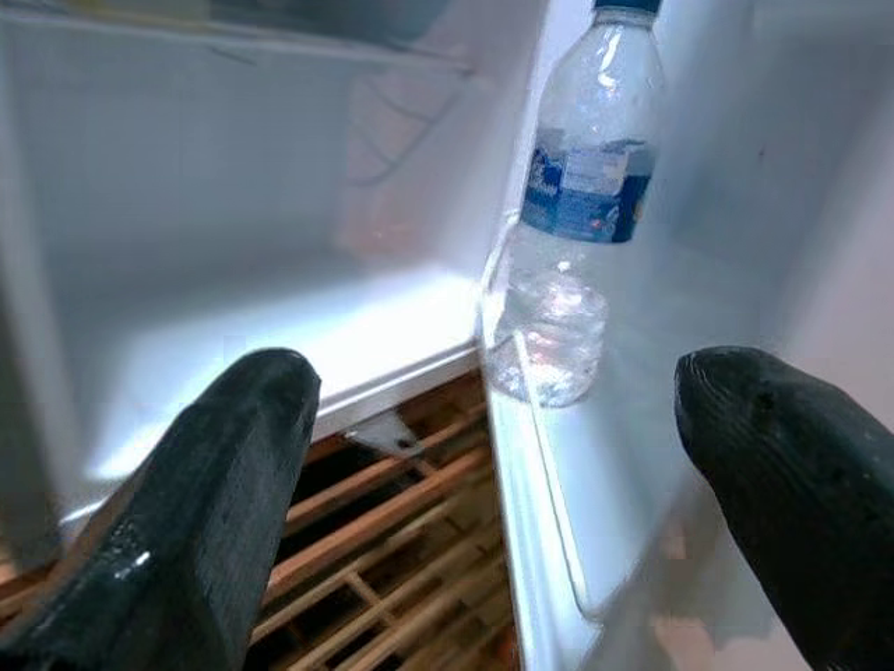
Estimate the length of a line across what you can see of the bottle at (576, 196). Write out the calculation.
Actual span ≈ 5.5 cm
Endpoints: (527, 185), (639, 212)
Span in the image = sqrt((639 - 527)^2 + (212 - 185)^2) = 115 px
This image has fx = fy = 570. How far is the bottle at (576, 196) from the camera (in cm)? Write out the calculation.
Depth = focal length * actual span / span in the image = 570 * 5.5 / 115 = 27.3 cm
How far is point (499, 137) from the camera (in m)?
0.467
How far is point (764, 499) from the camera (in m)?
0.078
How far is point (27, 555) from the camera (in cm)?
25.7
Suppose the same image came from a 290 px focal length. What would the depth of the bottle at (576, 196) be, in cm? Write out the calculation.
Depth = focal length * actual span / span in the image = 290 * 5.5 / 115 = 13.9 cm
